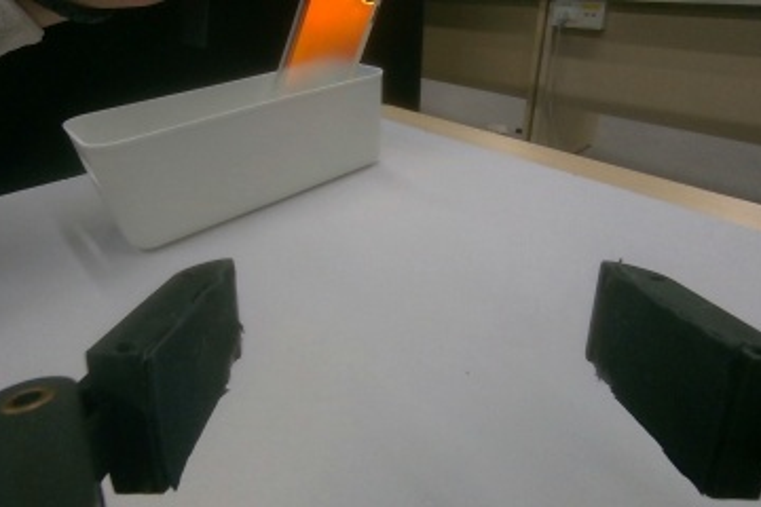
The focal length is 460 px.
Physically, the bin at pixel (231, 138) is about 257 mm in length.
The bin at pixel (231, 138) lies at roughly 373 mm from the camera.
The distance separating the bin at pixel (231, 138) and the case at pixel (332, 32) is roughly 161 mm.
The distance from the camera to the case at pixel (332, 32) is 447 mm.
